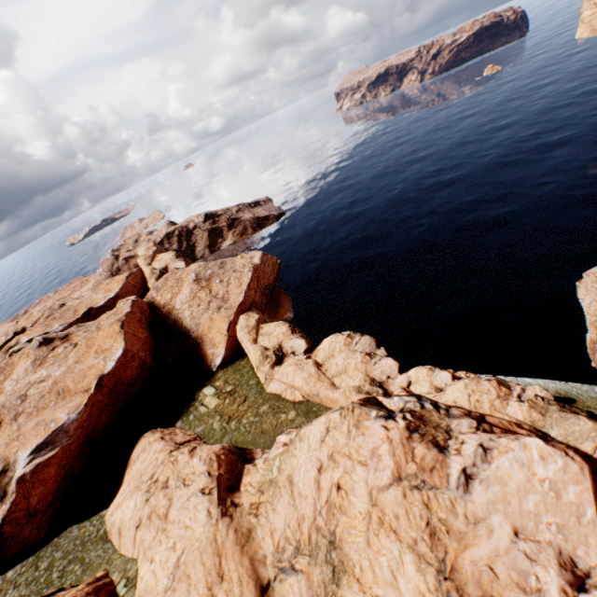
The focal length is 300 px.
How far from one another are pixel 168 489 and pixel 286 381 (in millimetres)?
14913

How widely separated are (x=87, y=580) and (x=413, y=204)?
67.6 metres

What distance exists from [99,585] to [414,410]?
2485 cm

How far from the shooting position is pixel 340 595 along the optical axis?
52.9ft

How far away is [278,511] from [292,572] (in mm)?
3377

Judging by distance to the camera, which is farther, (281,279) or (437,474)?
(281,279)

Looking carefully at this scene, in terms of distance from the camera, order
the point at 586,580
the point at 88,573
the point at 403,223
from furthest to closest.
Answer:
the point at 403,223 > the point at 88,573 > the point at 586,580

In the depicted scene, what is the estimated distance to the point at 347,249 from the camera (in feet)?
188

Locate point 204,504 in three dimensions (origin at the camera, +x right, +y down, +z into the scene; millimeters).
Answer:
(-6885, 15106, 21922)

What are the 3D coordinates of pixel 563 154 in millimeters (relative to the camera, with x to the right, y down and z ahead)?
(47454, -25770, 53375)

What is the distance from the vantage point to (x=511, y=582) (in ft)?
47.5

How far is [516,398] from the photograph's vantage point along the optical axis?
23.0 metres

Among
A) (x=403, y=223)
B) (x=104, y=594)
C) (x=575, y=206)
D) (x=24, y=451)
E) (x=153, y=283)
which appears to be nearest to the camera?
(x=104, y=594)

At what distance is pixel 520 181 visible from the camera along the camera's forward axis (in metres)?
52.1

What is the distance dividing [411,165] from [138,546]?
8623 centimetres

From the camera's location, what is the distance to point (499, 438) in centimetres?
1777

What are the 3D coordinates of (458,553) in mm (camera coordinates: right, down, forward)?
(8336, 13294, 15555)

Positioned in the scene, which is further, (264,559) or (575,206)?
(575,206)

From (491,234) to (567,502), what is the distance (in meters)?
38.2

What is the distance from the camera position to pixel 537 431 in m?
20.9

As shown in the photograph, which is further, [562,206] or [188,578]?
[562,206]

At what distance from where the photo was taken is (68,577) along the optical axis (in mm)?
22844

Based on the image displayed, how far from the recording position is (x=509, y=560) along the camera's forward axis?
1491 centimetres
